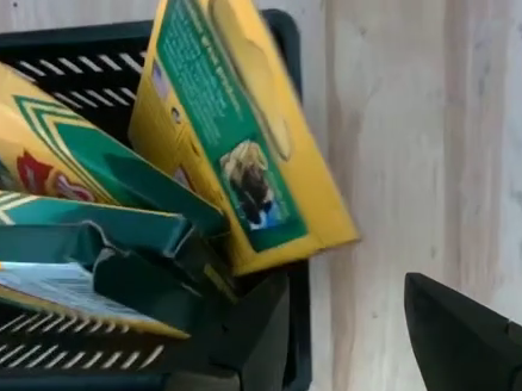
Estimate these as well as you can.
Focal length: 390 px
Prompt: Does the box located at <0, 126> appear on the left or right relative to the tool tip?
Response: For alignment with the box located at <0, 126>, the direction of travel is left.

